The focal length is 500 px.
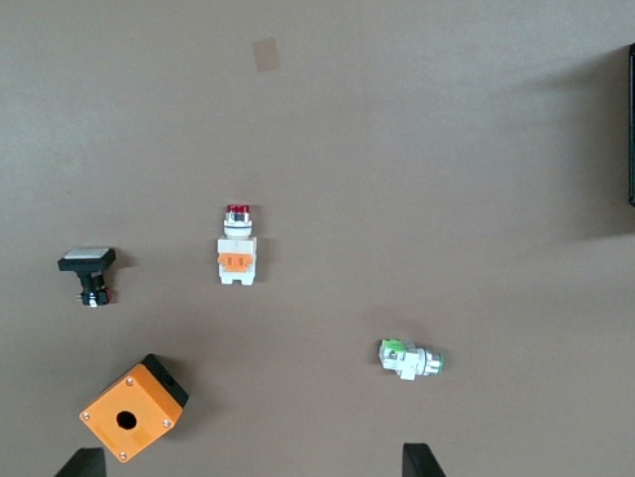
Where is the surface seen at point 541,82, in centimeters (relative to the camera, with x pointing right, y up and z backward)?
(21.9, 15.3, -51.3)

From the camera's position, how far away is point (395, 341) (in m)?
0.545

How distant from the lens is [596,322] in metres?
0.552

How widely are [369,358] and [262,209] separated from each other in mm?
204

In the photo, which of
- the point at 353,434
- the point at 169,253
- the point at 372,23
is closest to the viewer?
the point at 372,23

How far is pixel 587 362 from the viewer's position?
55.9 centimetres

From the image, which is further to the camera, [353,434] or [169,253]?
[353,434]

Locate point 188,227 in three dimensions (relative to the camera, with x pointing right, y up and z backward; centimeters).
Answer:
(-13.9, 1.2, -53.4)

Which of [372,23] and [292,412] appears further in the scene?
[292,412]

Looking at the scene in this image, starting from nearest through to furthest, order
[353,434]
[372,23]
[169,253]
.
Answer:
[372,23], [169,253], [353,434]

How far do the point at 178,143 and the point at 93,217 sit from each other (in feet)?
0.406

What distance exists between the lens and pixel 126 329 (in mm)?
553

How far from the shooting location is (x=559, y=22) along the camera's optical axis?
50.4cm

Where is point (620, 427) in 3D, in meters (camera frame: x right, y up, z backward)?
(0.342, -0.214, -0.572)

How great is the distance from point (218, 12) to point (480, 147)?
11.53 inches

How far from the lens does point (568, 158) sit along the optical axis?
1.722ft

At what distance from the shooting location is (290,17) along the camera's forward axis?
501 millimetres

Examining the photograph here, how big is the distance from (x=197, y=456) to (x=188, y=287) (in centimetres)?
21.1

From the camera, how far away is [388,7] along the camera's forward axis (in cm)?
50.0

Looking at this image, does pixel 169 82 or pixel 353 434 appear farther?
pixel 353 434

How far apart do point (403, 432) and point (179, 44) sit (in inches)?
19.10

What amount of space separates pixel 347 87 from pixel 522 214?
0.223m

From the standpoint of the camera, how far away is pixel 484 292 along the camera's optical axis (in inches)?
21.52
